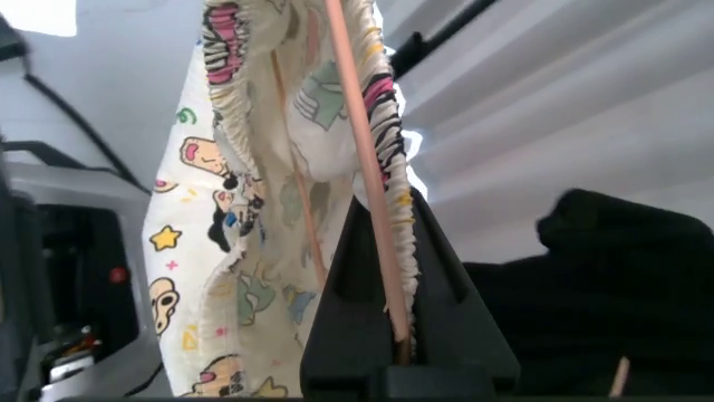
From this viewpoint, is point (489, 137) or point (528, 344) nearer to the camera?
point (528, 344)

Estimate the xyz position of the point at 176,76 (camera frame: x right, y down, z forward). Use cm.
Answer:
(-54.4, -37.7, 109.7)

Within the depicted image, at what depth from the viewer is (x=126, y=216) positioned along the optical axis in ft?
2.436

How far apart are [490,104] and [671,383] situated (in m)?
0.935

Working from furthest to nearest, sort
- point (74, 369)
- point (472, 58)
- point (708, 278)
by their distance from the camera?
point (472, 58)
point (74, 369)
point (708, 278)

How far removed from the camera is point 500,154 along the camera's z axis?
112.8 cm

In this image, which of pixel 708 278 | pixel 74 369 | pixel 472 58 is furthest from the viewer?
pixel 472 58

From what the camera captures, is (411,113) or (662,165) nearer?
(662,165)

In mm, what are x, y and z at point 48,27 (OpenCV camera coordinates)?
(-803, -451, 935)

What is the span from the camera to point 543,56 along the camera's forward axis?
3.169 ft

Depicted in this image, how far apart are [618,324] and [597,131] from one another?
26.63 inches

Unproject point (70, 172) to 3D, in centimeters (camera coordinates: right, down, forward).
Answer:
(-57.3, -5.5, 72.0)

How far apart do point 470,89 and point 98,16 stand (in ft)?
3.679

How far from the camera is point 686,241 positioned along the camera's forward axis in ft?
1.350

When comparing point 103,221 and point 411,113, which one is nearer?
point 103,221

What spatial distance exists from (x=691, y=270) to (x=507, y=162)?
75.7 centimetres

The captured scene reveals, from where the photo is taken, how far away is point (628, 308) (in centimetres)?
40.1

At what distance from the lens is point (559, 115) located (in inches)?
38.49

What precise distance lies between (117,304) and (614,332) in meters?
0.817

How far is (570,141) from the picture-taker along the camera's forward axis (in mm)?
960

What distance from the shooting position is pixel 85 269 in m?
0.713

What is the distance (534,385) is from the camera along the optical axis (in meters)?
0.412

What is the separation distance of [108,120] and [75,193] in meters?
0.359
